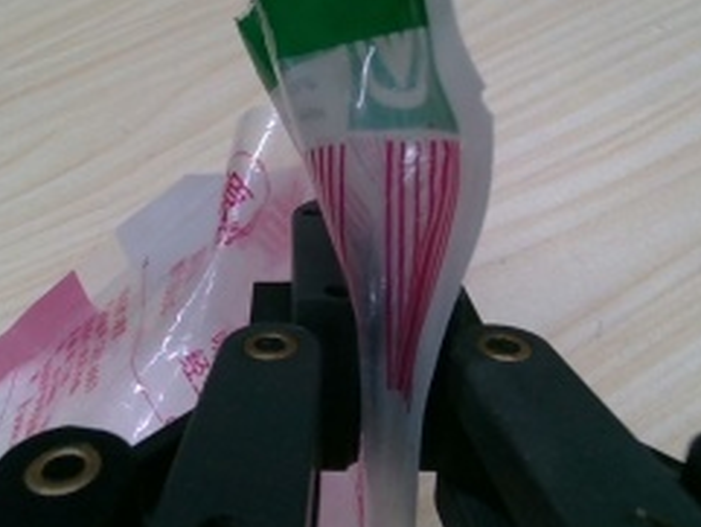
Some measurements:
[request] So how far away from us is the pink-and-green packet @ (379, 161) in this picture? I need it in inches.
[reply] roughly 3.0 inches
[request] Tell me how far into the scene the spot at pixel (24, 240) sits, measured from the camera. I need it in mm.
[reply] roughly 201 millimeters
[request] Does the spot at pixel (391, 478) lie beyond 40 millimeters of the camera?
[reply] yes
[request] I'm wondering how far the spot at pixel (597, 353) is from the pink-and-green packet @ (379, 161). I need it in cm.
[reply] roughly 11.6 centimeters
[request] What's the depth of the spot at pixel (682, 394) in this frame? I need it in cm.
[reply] roughly 16.2 centimeters
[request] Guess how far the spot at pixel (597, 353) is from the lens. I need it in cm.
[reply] roughly 16.9 centimeters
